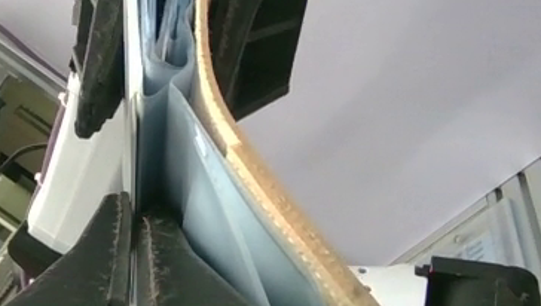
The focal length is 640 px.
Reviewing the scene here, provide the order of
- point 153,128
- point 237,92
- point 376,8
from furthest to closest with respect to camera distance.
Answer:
1. point 376,8
2. point 237,92
3. point 153,128

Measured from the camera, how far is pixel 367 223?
0.818 metres

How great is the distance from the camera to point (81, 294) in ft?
0.278

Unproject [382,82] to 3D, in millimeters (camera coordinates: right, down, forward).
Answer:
(114, -75, 710)

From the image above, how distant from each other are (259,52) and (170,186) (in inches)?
3.50

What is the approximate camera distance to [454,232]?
30.29 inches

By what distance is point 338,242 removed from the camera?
84.4 cm

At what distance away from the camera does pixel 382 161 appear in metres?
0.765

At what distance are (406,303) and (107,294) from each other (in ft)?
1.229

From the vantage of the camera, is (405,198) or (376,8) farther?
(405,198)

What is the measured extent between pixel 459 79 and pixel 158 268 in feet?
2.092

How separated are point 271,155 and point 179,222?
65.9 centimetres

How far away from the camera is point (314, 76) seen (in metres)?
0.717

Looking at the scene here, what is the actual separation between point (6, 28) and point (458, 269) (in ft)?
1.877

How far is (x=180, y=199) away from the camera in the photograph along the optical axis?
0.129m

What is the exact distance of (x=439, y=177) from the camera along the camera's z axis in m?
0.765

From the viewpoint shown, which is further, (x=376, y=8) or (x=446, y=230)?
(x=446, y=230)

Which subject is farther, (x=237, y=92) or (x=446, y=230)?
(x=446, y=230)

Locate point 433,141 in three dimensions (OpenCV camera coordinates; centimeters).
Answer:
(17.0, -1.3, 74.0)

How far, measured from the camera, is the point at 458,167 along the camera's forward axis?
75.5 cm

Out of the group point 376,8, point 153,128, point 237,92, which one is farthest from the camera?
point 376,8

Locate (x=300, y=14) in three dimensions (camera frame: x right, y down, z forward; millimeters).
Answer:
(9, -45, 211)
